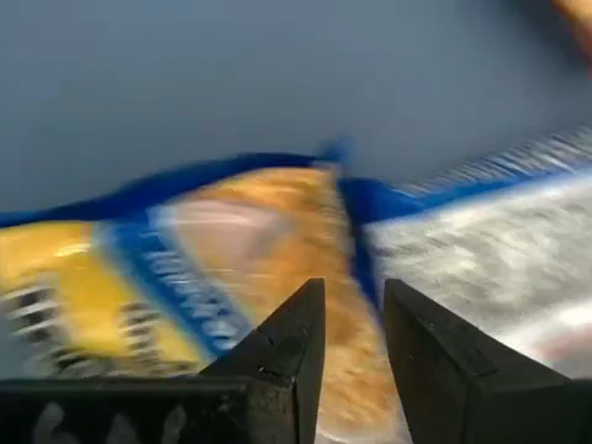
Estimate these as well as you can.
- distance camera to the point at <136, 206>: 12 cm.
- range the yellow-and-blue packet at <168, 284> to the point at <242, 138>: 6 cm.
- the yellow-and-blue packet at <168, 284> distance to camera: 12 cm.
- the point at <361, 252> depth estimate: 13 cm.
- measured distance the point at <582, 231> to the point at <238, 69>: 13 cm.
